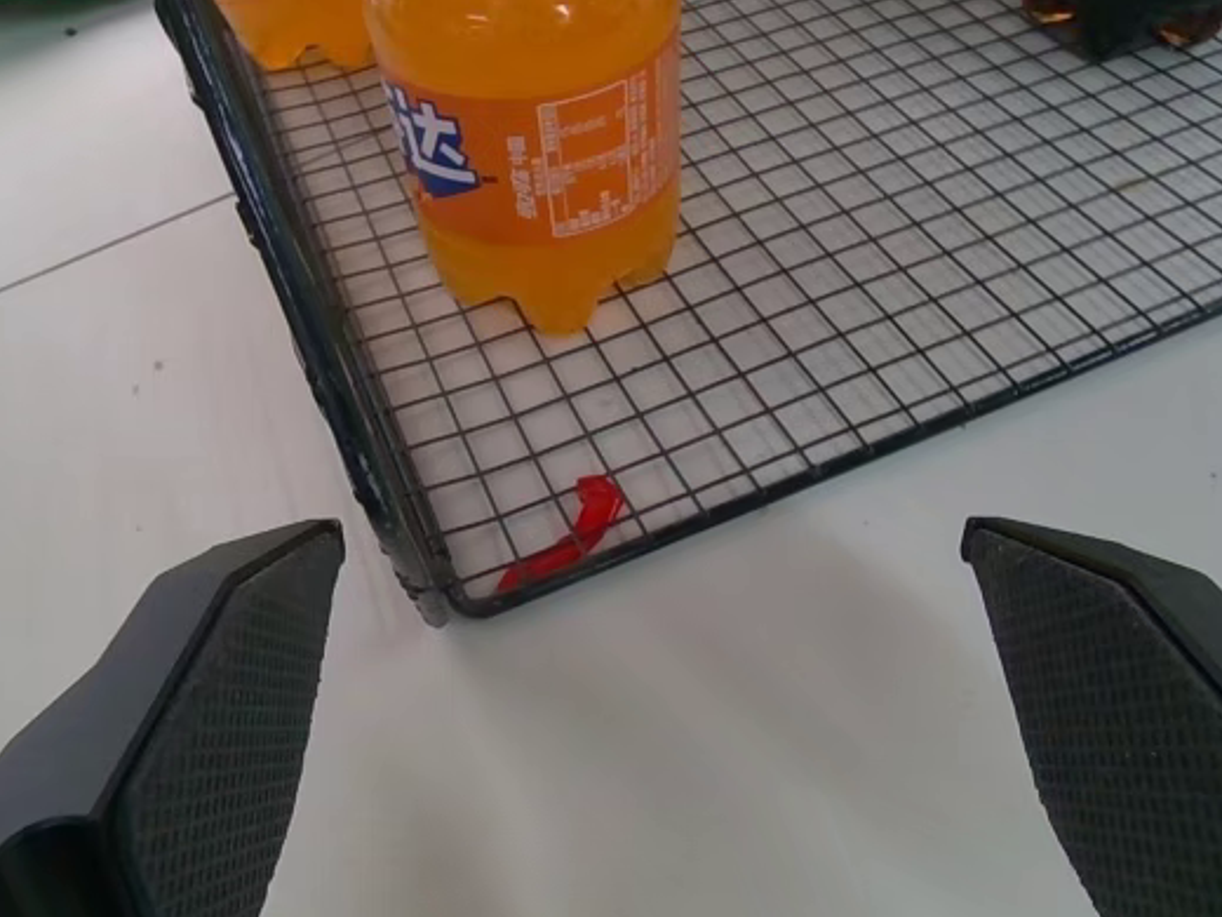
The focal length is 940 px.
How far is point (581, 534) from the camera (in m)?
0.192
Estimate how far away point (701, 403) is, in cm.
21.1
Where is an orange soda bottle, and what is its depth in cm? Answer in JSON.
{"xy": [527, 95], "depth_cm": 17.1}
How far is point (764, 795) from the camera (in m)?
0.156
